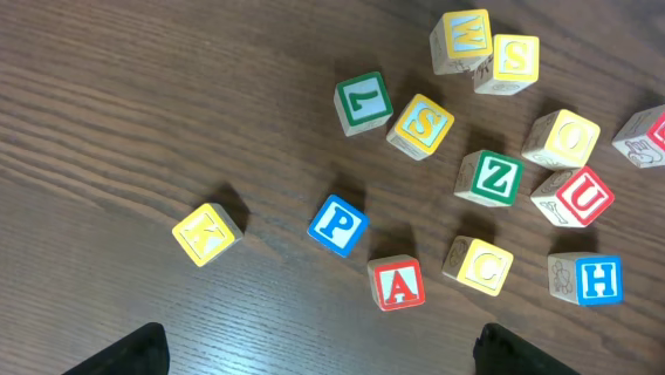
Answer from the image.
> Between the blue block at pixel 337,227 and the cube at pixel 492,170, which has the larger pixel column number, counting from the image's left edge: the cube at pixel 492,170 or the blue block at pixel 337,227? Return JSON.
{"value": "the cube"}
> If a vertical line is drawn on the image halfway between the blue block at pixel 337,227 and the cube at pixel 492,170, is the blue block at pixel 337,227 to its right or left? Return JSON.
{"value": "left"}
